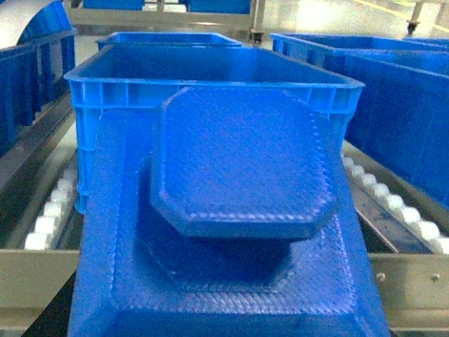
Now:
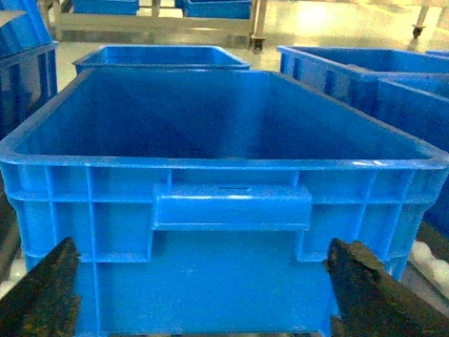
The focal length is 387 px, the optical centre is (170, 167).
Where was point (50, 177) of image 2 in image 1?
[102, 90]
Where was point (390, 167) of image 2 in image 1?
[318, 87]
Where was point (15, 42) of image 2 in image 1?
[45, 25]
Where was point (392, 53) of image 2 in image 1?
[370, 40]
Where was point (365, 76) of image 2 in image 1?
[336, 52]
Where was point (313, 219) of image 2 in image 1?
hidden
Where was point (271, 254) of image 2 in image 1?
hidden
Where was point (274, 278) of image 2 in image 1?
hidden
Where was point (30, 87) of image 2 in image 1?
[56, 65]
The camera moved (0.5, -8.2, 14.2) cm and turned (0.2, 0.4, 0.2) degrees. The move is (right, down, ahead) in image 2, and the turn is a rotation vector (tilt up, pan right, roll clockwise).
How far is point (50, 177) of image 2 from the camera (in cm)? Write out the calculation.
In image 1: (102, 90)
Lens distortion: small
Without the rotation = (102, 90) rotated by (-0.2, -0.4, -0.2) degrees = (99, 92)
Parallax in y = 92 - 177 = -85 px
Pixels from centre = 92 - 167 = -75 px
Depth = (focal length * move down - pixels from centre * move ahead) / parallax = (387 * (-8.2) - (-75) * 14.2) / (-85) = (-3173.4 - (-1065)) / (-85) = -2108.4 / (-85) = 24.8 cm
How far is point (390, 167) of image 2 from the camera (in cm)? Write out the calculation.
In image 1: (318, 87)
Lens distortion: small
Without the rotation = (318, 87) rotated by (-0.2, -0.4, -0.2) degrees = (315, 88)
Parallax in y = 88 - 167 = -79 px
Pixels from centre = 88 - 167 = -79 px
Depth = (focal length * move down - pixels from centre * move ahead) / parallax = (387 * (-8.2) - (-79) * 14.2) / (-79) = (-3173.4 - (-1121.8)) / (-79) = -2051.6 / (-79) = 26.0 cm
